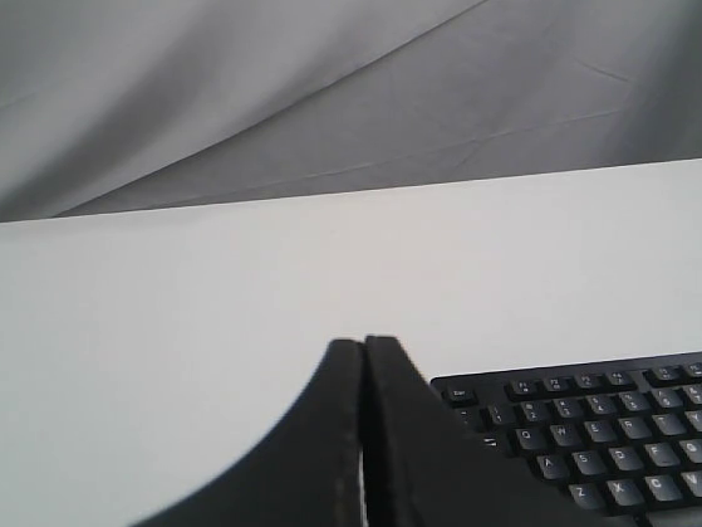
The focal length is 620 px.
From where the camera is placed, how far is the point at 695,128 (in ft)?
3.411

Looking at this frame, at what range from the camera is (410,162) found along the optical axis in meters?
1.027

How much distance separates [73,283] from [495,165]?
74.1 cm

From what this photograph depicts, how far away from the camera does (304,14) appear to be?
0.856 metres

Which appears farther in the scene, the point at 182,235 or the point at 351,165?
the point at 351,165

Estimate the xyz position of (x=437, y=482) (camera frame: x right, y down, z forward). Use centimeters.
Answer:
(1.0, 2.4, 7.0)

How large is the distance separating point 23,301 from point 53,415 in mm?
147

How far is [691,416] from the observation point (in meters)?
0.340

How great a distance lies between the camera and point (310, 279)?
19.99 inches

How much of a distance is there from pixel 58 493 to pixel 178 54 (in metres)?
0.657

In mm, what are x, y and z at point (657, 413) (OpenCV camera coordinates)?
(168, 82, 344)

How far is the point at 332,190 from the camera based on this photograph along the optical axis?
1.025m

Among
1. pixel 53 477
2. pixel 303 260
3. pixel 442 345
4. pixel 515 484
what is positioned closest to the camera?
pixel 515 484

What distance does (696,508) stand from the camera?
301 mm

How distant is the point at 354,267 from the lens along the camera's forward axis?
520 mm

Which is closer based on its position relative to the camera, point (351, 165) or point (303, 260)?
point (303, 260)

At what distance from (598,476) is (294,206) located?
384mm

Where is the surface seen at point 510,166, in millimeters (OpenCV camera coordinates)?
(276, -167, 1061)

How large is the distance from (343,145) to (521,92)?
0.986 ft

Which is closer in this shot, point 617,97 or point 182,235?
point 182,235

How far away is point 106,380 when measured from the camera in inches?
16.62

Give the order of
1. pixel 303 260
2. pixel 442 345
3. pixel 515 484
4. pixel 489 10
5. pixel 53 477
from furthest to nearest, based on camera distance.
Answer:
1. pixel 489 10
2. pixel 303 260
3. pixel 442 345
4. pixel 53 477
5. pixel 515 484

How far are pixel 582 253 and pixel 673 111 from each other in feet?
2.152
